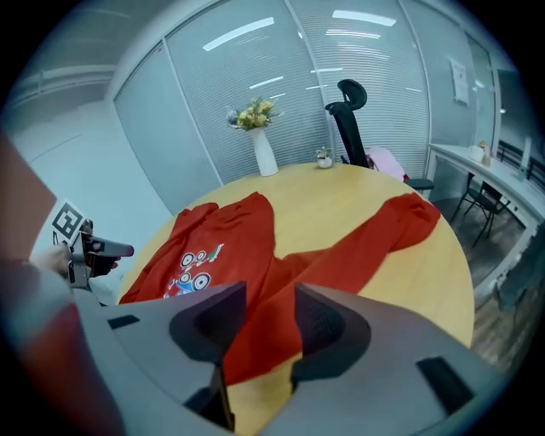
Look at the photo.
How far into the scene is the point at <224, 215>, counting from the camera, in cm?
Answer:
roughly 36.8cm
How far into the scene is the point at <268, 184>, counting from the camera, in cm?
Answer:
roughly 53.1cm
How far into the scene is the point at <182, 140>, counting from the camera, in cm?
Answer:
roughly 99.3cm
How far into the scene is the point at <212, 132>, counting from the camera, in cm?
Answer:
roughly 95.3cm
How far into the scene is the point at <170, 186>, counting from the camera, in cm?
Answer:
roughly 133.4cm
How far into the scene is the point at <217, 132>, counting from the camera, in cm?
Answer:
roughly 95.2cm
